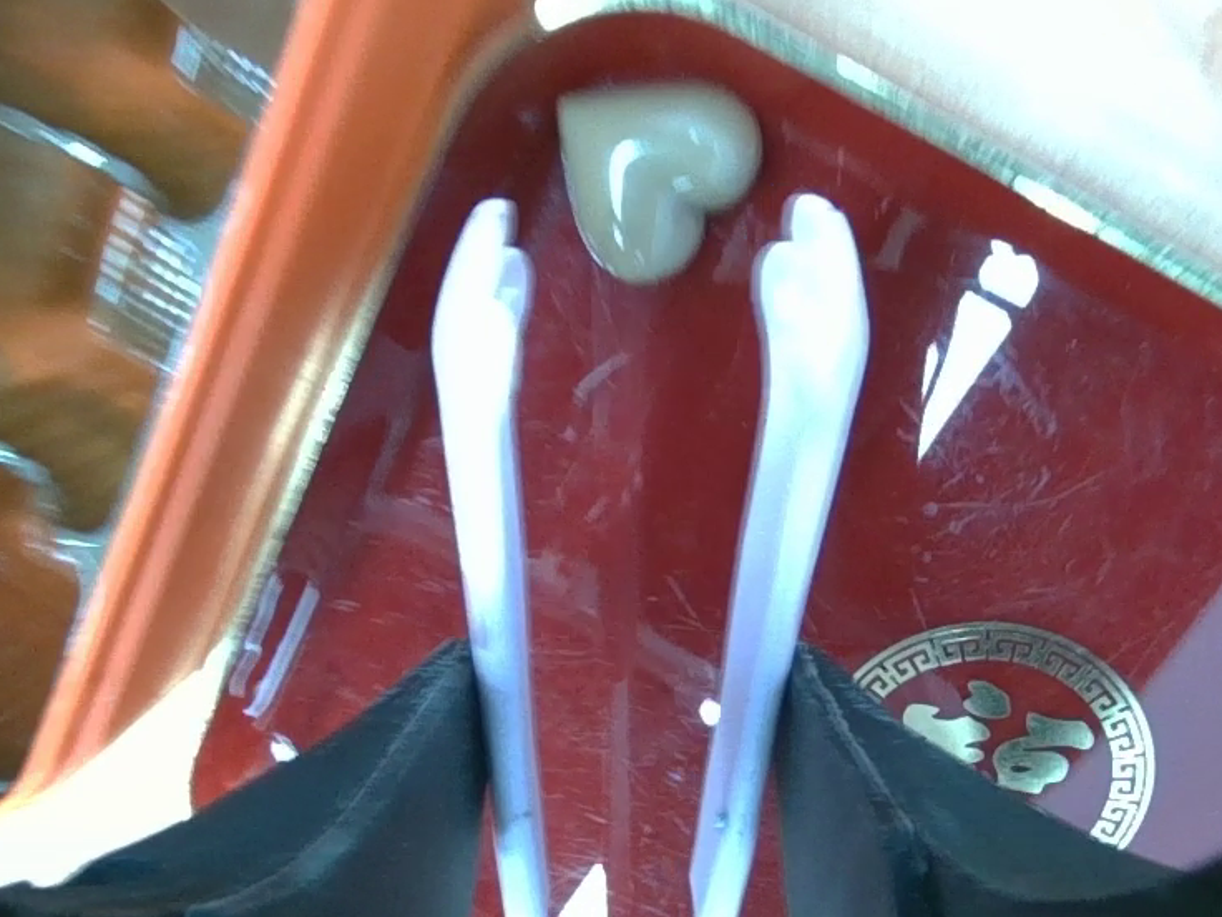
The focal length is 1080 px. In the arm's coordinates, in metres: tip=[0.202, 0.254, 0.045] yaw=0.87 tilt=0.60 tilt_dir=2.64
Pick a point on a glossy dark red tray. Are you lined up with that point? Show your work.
Glossy dark red tray: at (1197, 597)
Going straight down, the gripper lands at: (649, 592)
Offset right in the picture ≈ 0.085 m
Offset up in the picture ≈ 0.003 m
Picture right, in the arm's axes = (cos(yaw), sin(yaw)) = (cos(0.87), sin(0.87)) = (0.645, 0.764)
Picture up, in the arm's axes = (-sin(yaw), cos(yaw)) = (-0.764, 0.645)
Move = offset right * picture right + offset up * picture up = 0.085 * (0.645, 0.764) + 0.003 * (-0.764, 0.645) = (0.053, 0.067) m
Target = tip + move = (0.202, 0.254) + (0.053, 0.067) = (0.255, 0.321) m
Length of the move = sqrt(0.053^2 + 0.067^2) = 0.085 m
Lined up (within 0.02 m)? 0.085 >= 0.02, so no
